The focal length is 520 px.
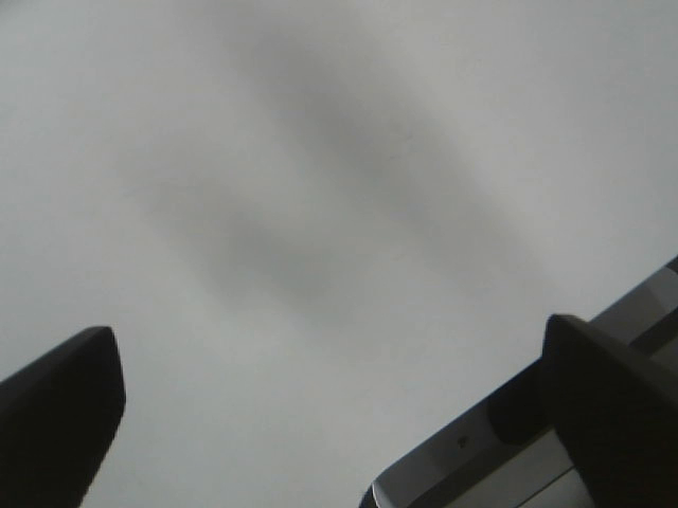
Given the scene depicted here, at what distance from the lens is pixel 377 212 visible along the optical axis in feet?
0.949

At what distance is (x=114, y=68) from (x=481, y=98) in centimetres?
20.2

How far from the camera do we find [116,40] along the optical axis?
289 mm

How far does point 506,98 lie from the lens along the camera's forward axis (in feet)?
0.952

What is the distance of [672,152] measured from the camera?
0.951 ft

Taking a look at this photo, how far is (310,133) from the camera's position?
0.951ft

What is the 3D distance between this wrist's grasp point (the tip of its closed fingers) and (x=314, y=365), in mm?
175

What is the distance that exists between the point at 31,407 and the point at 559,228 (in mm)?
268

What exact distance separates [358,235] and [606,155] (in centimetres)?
14.3

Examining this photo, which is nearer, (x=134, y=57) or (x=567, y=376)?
(x=567, y=376)

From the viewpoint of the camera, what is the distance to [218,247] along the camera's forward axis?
0.290 meters

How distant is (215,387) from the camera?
290mm

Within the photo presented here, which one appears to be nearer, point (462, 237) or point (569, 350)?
point (569, 350)

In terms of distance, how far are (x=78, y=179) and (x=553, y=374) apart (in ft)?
0.868

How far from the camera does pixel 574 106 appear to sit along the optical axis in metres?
0.290

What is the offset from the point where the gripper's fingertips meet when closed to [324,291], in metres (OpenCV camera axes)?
(-0.007, 0.002, 0.169)

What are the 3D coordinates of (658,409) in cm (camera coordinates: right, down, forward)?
(5.1, 2.8, 8.3)

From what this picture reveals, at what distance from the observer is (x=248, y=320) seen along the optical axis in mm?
290

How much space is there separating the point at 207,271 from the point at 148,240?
0.036 meters

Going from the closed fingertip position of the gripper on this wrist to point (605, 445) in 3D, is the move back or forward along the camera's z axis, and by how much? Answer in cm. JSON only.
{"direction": "back", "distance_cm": 2.2}

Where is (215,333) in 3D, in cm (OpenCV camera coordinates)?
(-6.7, 5.7, 29.0)

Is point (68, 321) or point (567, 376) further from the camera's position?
point (68, 321)

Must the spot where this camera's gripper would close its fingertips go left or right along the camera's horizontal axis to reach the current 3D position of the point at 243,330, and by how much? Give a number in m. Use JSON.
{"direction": "left", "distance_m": 0.052}

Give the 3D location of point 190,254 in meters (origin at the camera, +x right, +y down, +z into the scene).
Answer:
(-0.081, 0.013, 0.290)

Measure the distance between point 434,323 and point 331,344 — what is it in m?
0.059
